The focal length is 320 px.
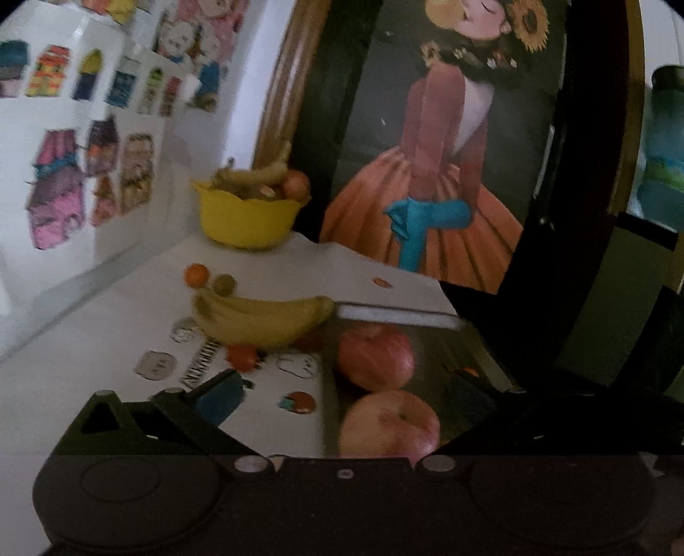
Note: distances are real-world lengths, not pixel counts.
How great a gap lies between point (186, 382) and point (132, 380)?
4.7 centimetres

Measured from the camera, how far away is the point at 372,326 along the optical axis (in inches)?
11.34

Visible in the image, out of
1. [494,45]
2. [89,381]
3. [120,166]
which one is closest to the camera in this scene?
[89,381]

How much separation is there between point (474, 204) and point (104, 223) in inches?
34.85

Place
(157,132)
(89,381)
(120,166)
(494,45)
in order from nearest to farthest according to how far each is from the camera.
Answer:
(89,381), (120,166), (157,132), (494,45)

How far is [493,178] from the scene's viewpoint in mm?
820

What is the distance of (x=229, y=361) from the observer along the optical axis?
0.260m

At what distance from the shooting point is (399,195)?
85.1 centimetres

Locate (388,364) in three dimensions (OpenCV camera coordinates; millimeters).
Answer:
(36, 57, 258)

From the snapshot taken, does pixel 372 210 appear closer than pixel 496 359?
No

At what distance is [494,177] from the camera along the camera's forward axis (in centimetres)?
81.8

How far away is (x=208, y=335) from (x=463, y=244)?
2.644 ft

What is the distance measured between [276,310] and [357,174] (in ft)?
2.090

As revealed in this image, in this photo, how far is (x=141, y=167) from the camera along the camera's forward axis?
329mm

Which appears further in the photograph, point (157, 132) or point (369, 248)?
point (369, 248)

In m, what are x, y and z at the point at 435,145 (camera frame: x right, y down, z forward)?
(0.250, -0.412, 0.790)

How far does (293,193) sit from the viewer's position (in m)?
0.520

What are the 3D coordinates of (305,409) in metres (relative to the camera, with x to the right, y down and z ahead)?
(-0.031, 0.090, 0.243)

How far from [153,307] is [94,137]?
0.200 meters

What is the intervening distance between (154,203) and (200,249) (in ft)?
0.401

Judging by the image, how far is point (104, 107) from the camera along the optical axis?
215 millimetres

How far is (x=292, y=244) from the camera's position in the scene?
616 mm
